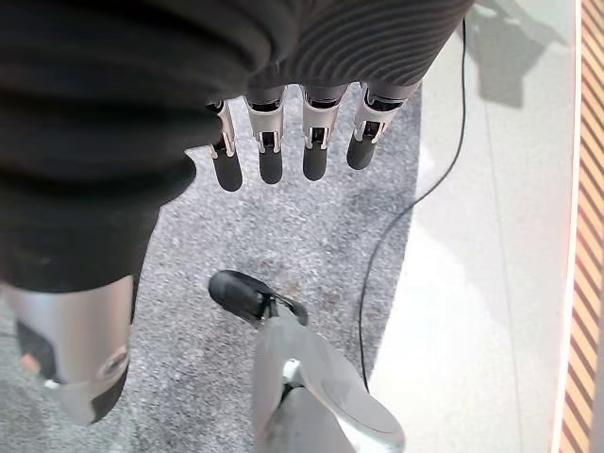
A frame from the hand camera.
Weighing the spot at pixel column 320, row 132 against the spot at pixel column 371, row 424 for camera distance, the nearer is the spot at pixel column 320, row 132.
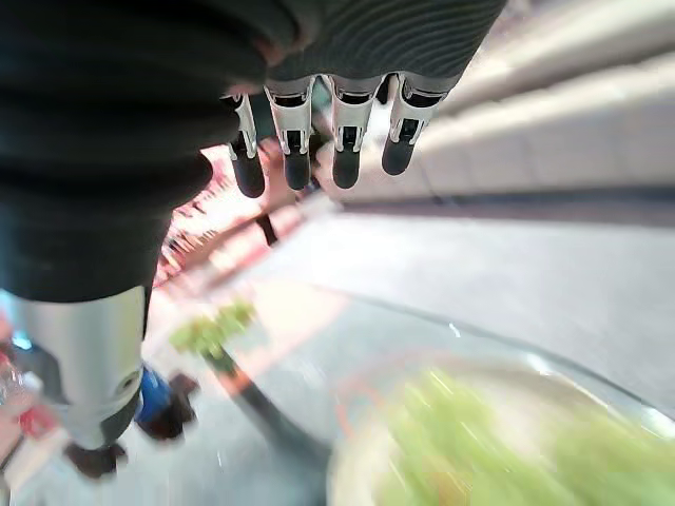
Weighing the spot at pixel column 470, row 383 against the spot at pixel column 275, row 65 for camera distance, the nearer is the spot at pixel column 275, row 65.
